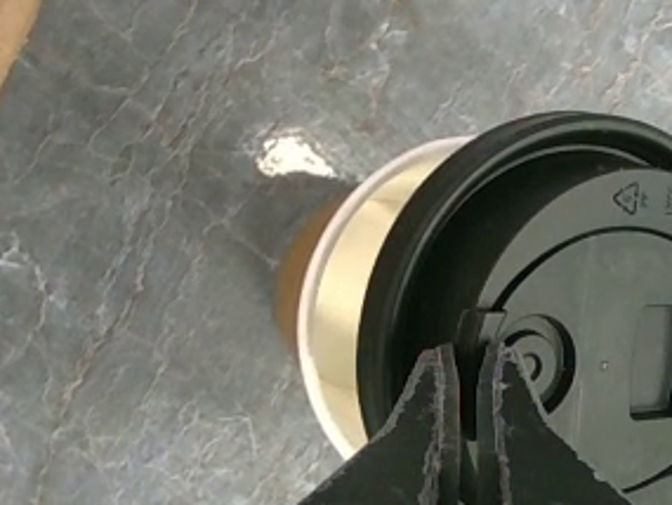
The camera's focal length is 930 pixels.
Could you estimate how far pixel (609, 359) is from the camera? A rough figure will do. Tell me briefly.
Answer:
Roughly 0.16 m from the viewpoint.
How far away does pixel (465, 24) sit from the point where this was shot? A rough figure will do. Tell me briefly.
Answer:
It's 0.31 m away.
camera to pixel (302, 366) longer than camera to pixel (189, 149)?
Answer:
no
So how far away from us is pixel (312, 440) in this picture? A rough figure will do. Tell me briefly.
Answer:
Around 0.30 m.
Given 0.5 m, is pixel (517, 60) nearer the camera than that?
Answer:
yes
What is the distance between the camera and pixel (227, 159)? A rough figure will do. Tell me briefly.
Answer:
The depth is 0.29 m.
